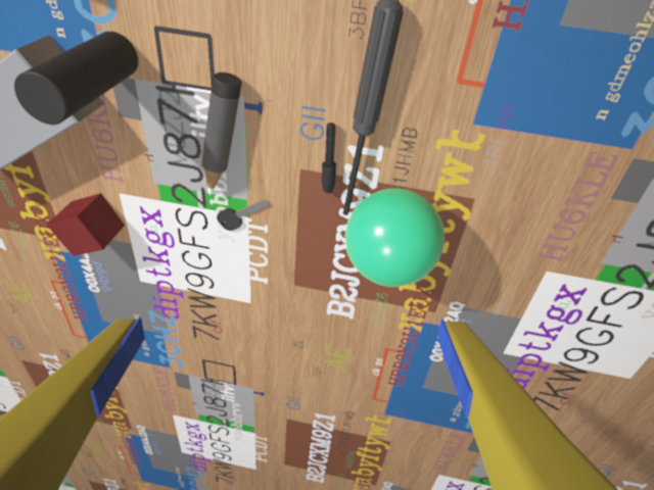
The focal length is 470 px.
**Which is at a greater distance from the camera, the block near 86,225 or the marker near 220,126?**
The block, I'd say.

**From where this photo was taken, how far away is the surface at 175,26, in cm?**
Approximately 29.0 centimeters.

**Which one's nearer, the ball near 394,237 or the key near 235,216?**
The ball is closest.

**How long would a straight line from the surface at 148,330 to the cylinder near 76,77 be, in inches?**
Estimated: 12.1 inches.

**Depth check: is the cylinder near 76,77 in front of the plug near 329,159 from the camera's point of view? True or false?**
True

